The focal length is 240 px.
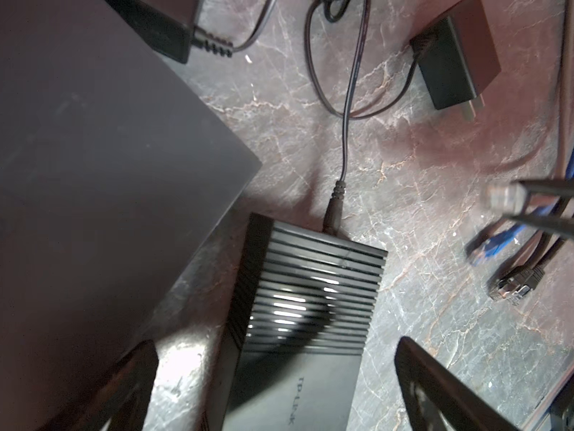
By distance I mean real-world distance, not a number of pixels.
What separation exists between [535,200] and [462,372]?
0.522ft

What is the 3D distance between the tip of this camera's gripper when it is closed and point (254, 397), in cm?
2.2

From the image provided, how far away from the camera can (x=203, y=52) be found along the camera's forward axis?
105 mm

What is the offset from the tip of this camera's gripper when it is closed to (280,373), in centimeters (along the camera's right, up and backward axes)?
(0.2, -1.3, -1.1)

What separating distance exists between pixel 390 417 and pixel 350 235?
5.13 inches

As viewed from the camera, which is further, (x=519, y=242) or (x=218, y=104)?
(x=519, y=242)

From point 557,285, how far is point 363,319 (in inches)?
12.20

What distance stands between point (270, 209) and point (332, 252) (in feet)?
0.122

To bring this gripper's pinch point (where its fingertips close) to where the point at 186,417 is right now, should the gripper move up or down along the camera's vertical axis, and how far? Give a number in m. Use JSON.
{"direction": "down", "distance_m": 0.038}

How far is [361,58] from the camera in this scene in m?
0.144

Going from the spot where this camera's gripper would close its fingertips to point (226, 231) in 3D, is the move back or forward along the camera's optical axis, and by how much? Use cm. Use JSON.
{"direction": "forward", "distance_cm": 2.1}

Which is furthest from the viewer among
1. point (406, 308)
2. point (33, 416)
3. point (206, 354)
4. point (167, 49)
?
point (406, 308)

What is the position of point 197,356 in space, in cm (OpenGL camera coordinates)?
(-4.3, -6.2, -11.3)

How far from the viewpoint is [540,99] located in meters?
0.241

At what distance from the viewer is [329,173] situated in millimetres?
139

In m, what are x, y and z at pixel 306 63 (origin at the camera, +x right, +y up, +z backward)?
(0.010, 0.075, -0.128)

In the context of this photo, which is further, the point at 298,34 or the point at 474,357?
the point at 474,357

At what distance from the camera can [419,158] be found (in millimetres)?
172

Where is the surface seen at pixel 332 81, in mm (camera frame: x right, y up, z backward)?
(25, 70, -136)

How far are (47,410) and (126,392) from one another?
2.1 centimetres

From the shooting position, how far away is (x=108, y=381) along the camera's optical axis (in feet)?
0.230

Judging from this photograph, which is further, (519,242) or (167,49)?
(519,242)

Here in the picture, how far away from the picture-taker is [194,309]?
11.1 cm

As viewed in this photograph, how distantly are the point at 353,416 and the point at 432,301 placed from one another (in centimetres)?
9.4

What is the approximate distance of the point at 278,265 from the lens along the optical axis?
0.100 meters

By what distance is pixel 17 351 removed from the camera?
0.064 metres

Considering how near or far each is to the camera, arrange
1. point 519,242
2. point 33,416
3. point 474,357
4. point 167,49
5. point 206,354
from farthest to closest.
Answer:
point 519,242 > point 474,357 > point 206,354 > point 167,49 > point 33,416
